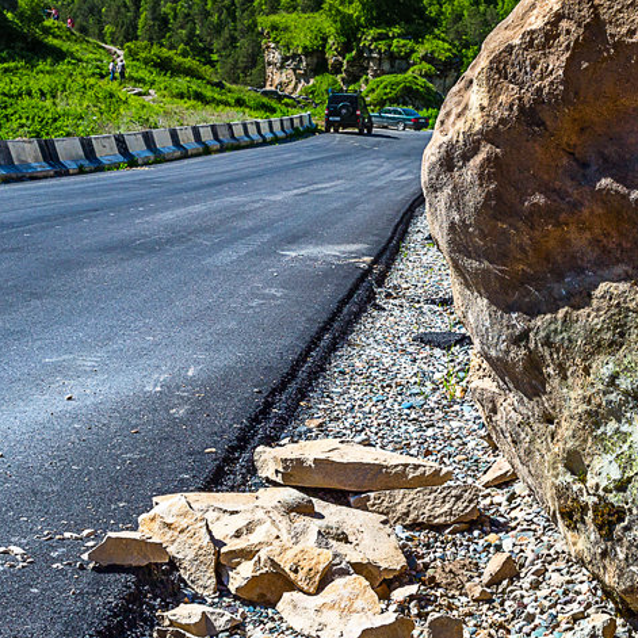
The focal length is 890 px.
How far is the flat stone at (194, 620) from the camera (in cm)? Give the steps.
Endpoints: (161, 613), (231, 628)
True span ≈ 22.5 cm
Span in the image = sqrt((231 - 161)^2 + (628 - 613)^2) = 72 px
Depth = focal length * true span / span in the image = 890 * 22.5 / 72 = 278.1 cm
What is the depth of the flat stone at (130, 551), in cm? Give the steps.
Endpoints: (81, 556), (169, 555)
True span ≈ 30.5 cm
Span in the image = sqrt((169 - 81)^2 + (556 - 555)^2) = 88 px
Depth = focal length * true span / span in the image = 890 * 30.5 / 88 = 308.5 cm
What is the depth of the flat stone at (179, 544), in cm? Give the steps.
Endpoints: (142, 514), (215, 594)
True span ≈ 38.8 cm
Span in the image = sqrt((215 - 142)^2 + (594 - 514)^2) = 108 px
Depth = focal length * true span / span in the image = 890 * 38.8 / 108 = 319.7 cm
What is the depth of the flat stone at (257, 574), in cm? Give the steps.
Endpoints: (236, 596), (279, 567)
True span ≈ 17.5 cm
Span in the image = sqrt((279 - 236)^2 + (596 - 567)^2) = 52 px
Depth = focal length * true span / span in the image = 890 * 17.5 / 52 = 299.5 cm
